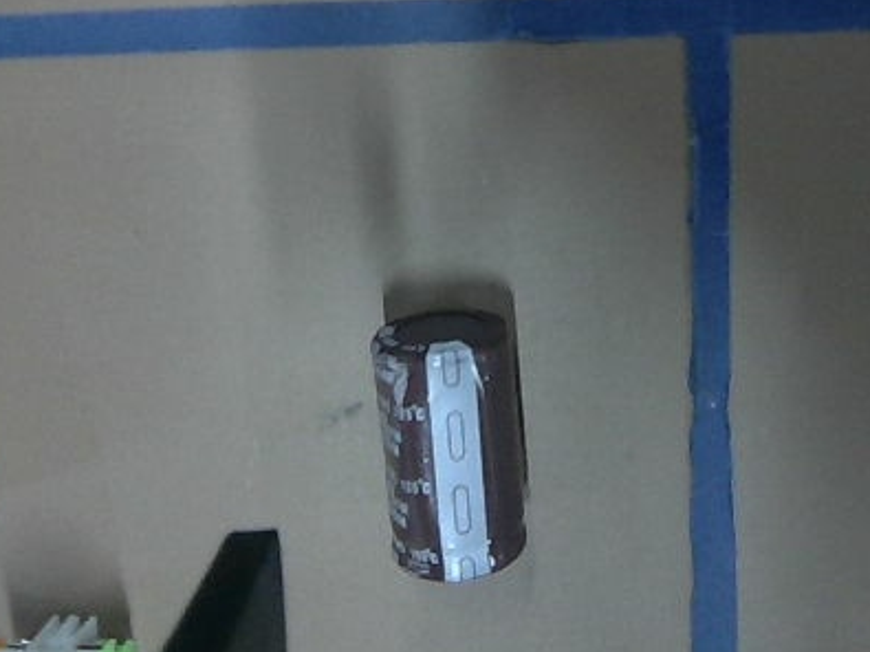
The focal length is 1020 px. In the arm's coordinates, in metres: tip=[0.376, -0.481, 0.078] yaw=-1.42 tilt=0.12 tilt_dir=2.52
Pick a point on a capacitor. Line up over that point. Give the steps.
Capacitor: pixel (450, 446)
Going straight down, the gripper lands at: (586, 373)
Offset right in the image ≈ -0.028 m
Offset up in the image ≈ -0.005 m
Image right, in the arm's axes = (cos(yaw), sin(yaw)) = (cos(-1.42), sin(-1.42)) = (0.150, -0.989)
Image up, in the arm's axes = (-sin(yaw), cos(yaw)) = (0.989, 0.150)
Move = offset right × image right + offset up × image up = -0.028 × (0.150, -0.989) + (-0.005) × (0.989, 0.150) = (-0.009, 0.027) m
Target = tip + move = (0.376, -0.481) + (-0.009, 0.027) = (0.367, -0.454) m
Distance to move = √((-0.009)² + 0.027²) = 0.028 m
Lined up before the move (within 0.02 m)? 0.028 ≥ 0.02, so no
